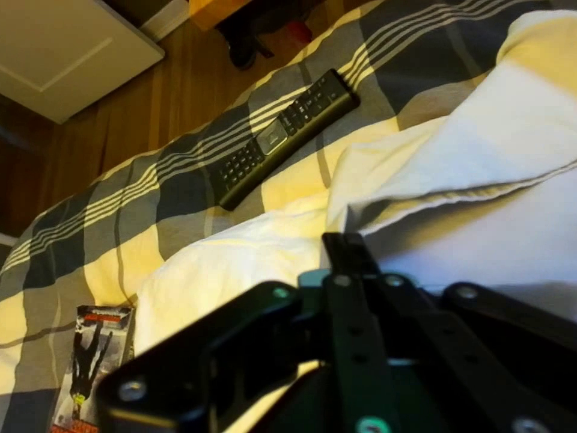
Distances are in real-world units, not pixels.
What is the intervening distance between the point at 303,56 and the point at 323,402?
513 mm

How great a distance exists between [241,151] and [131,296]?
0.230 metres

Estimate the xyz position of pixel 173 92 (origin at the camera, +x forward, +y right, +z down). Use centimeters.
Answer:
(193.8, -51.4, -55.4)

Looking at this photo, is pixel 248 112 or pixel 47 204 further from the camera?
pixel 47 204

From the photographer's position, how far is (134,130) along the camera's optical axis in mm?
2038

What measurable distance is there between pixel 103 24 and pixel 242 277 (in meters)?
1.902

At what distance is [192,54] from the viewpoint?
6.362ft

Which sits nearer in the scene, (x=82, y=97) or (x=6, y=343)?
(x=6, y=343)

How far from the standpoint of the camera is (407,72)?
416 millimetres

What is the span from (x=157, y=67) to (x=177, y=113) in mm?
394

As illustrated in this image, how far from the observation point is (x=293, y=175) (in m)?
0.459

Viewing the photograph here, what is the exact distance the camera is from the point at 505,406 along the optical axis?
75 mm

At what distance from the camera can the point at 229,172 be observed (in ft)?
1.637

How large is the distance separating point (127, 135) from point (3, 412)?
1.666m

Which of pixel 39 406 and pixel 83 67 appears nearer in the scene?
pixel 39 406

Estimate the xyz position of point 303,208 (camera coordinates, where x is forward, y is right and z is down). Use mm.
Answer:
(417, 14, -7)

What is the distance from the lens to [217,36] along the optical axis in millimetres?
1864

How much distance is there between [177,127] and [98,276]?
133.9cm

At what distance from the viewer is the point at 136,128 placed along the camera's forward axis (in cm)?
203.9

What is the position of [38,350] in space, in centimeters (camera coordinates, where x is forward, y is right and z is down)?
(61.1, -36.0, 19.3)

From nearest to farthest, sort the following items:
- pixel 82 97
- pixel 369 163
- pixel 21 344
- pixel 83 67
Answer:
pixel 369 163 < pixel 21 344 < pixel 83 67 < pixel 82 97

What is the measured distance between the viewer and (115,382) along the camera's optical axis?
0.086 meters

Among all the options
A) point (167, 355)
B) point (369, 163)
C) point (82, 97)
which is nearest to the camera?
point (167, 355)
